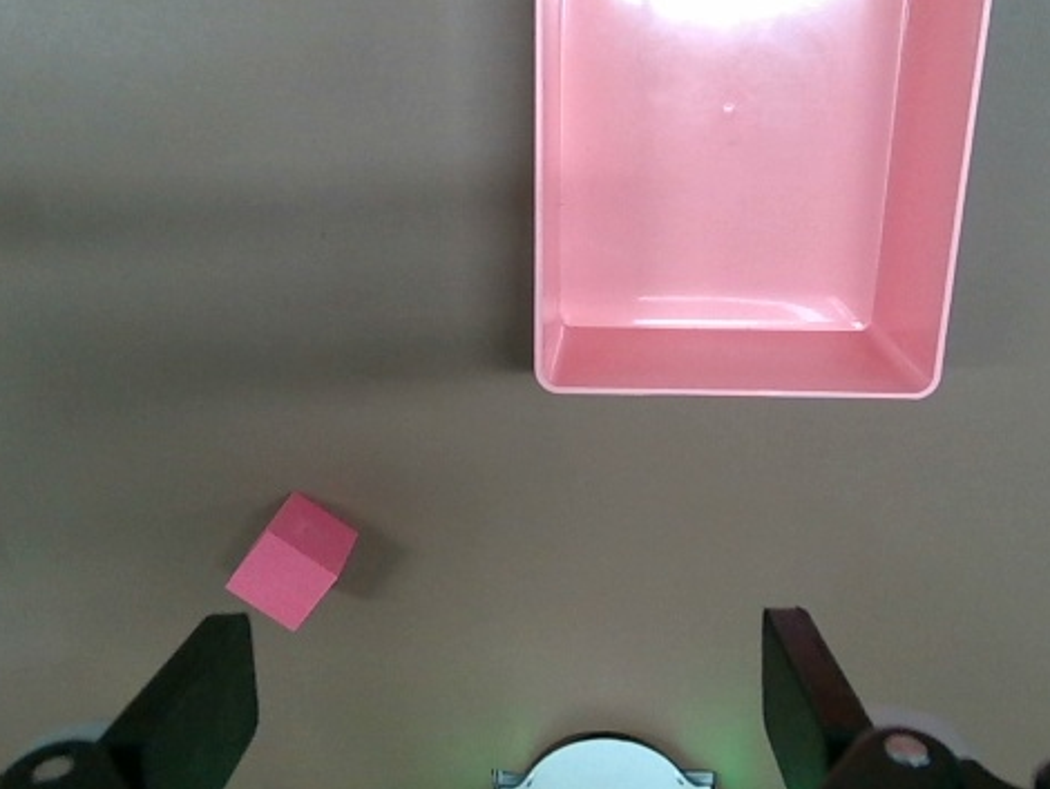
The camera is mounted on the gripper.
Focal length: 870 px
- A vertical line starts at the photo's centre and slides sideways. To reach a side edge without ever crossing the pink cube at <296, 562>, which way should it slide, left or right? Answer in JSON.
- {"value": "right"}
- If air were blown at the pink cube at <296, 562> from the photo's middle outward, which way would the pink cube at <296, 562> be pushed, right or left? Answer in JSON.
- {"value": "left"}
